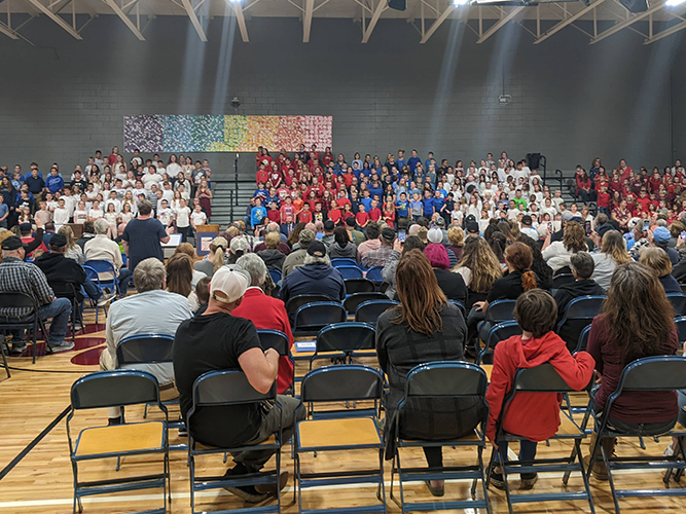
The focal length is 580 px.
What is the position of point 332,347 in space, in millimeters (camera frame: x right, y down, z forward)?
(-64, 572, 3623)

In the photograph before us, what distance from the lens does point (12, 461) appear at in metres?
3.43

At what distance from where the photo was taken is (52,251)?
602 centimetres

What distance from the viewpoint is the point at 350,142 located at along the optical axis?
57.5 ft

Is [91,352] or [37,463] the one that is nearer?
[37,463]

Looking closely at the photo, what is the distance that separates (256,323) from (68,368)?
2.85 m

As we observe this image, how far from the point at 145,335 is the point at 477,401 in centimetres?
187

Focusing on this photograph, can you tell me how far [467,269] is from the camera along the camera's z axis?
515cm

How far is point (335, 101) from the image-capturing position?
17333 millimetres

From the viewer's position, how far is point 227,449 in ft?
8.91

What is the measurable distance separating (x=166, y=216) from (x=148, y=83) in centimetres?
545

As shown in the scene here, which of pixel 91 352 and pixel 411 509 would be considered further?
pixel 91 352

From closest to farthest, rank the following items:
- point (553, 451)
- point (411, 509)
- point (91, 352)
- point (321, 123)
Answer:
1. point (411, 509)
2. point (553, 451)
3. point (91, 352)
4. point (321, 123)

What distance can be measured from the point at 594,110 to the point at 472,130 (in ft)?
12.8

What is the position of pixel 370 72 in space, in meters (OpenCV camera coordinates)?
(0.84, -5.57, 17.36)

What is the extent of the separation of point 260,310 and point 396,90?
598 inches

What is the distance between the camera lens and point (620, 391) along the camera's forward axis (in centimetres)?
270

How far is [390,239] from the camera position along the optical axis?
654 centimetres

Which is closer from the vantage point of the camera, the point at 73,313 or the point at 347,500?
the point at 347,500

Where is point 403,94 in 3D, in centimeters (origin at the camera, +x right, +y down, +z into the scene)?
(185, -496, 1749)

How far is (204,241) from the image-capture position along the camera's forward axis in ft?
37.6

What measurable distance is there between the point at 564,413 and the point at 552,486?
14.9 inches

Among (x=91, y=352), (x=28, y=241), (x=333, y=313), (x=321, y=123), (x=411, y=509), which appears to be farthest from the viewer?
(x=321, y=123)
